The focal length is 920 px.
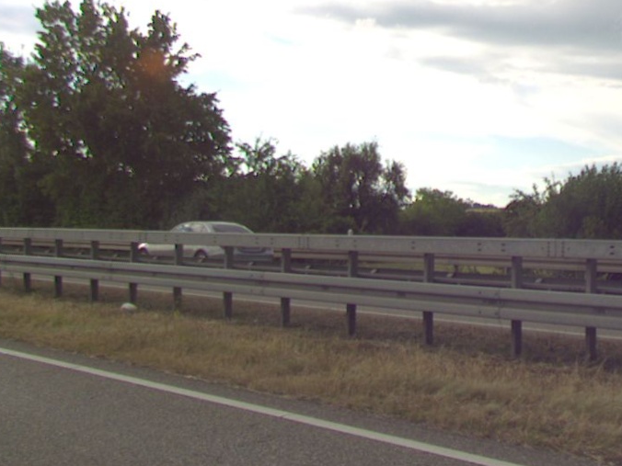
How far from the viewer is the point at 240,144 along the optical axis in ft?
113

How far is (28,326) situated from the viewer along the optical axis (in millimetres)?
12811

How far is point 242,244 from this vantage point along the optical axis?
13.0 meters

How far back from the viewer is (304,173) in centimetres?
3570

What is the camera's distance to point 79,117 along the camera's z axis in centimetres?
3859

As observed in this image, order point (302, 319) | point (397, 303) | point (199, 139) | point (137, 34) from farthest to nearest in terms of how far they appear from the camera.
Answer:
1. point (137, 34)
2. point (199, 139)
3. point (302, 319)
4. point (397, 303)

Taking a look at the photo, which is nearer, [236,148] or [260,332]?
[260,332]

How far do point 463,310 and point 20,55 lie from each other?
42529 millimetres

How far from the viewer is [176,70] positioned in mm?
39752

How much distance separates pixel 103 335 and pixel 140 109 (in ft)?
90.8

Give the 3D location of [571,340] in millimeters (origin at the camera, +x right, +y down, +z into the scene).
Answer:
(2901, 1174, 9940)

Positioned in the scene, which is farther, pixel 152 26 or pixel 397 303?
pixel 152 26

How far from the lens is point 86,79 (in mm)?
41524

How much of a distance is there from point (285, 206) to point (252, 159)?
2.38 metres

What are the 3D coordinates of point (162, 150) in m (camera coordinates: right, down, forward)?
(-5.62, -3.14, 36.95)

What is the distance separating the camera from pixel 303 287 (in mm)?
11721

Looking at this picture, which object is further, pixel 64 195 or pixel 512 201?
pixel 512 201

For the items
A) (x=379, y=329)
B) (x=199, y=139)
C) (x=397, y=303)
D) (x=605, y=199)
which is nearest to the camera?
(x=397, y=303)

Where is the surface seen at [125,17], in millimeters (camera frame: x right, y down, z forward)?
(-8201, -9534, 43009)

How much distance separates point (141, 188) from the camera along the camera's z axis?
3964cm

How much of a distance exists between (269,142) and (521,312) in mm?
25959

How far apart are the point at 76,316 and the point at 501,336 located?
6.40 metres

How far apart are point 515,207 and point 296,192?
18.2m
